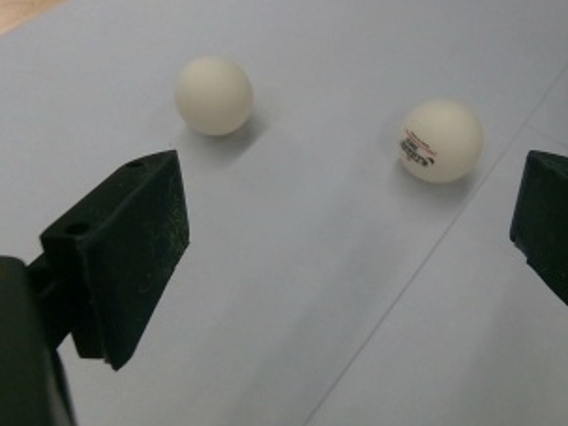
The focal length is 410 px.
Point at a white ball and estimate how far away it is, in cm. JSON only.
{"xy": [212, 87], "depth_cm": 19.7}
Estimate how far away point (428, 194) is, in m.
0.206
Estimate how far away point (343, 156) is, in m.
0.217
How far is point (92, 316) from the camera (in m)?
0.070
